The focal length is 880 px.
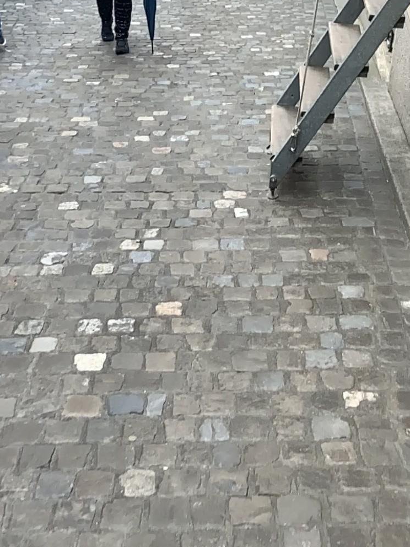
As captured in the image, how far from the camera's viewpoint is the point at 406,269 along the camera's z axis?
3120 mm

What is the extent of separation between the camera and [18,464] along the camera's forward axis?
2172 mm

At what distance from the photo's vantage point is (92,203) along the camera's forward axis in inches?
145

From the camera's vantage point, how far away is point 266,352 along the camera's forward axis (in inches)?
104

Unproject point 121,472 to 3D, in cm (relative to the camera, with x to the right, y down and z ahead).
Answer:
(-20, 47, 215)

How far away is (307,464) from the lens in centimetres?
217

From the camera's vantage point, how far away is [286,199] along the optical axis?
3697 mm

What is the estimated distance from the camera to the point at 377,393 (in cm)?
245

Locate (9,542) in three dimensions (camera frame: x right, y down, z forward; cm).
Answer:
(-41, 57, 194)

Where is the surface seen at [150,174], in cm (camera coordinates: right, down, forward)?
(-25, -45, 399)

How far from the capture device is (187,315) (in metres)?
2.84

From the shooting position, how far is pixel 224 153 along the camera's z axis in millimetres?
4254
